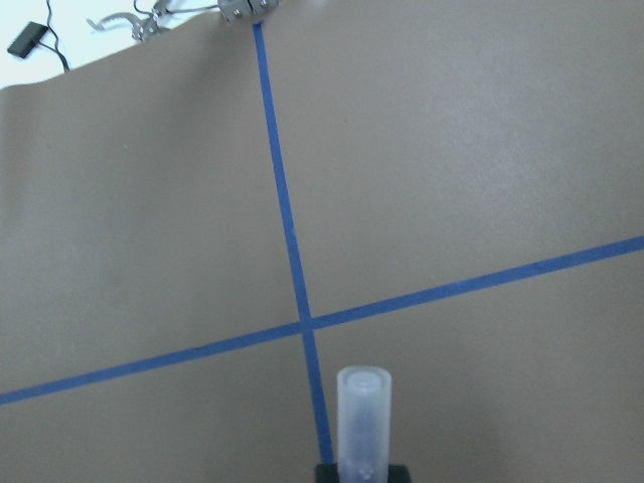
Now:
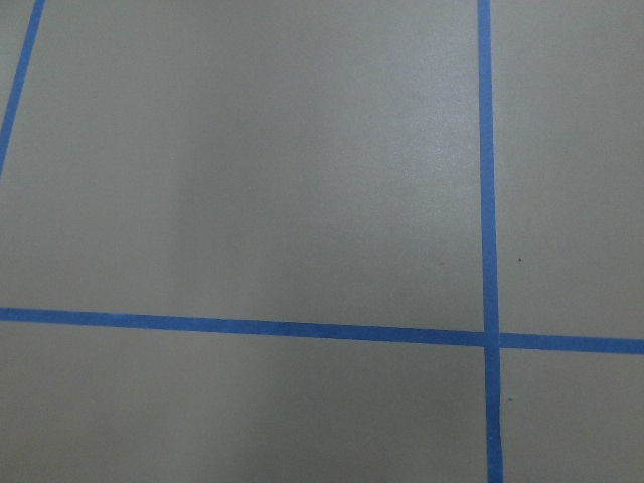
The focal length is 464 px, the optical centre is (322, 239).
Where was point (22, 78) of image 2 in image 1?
[279, 128]
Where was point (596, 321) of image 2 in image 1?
out of view
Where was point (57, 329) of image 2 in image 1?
[408, 312]
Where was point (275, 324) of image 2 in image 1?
[627, 242]
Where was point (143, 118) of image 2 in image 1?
[403, 121]
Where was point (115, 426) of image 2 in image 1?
[511, 381]
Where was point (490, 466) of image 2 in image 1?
out of view
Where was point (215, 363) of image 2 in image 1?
[586, 294]
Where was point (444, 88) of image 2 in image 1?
out of view
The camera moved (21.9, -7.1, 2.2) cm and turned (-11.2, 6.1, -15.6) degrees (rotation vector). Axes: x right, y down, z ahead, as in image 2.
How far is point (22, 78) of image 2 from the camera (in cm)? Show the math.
Same point in image 1: (279, 128)
Lens distortion: small
Corrected for the turn = (279, 128) rotated by (11.2, -6.1, 15.6) degrees = (271, 10)
Shift in x = 271 − 22 = 249 px
Pixels from centre = 271 − 322 = -51 px
Depth = (focal length × move right − pixels from centre × move ahead) / shift = (464 × 21.9 − (-51) × 2.2) / 249 = (10161.6 − (-112.2)) / 249 = 10273.8 / 249 = 41.3 cm
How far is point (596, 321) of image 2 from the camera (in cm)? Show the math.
Same point in image 1: out of view, so can't triangulate
Depth by eye ≈ 31.5 cm
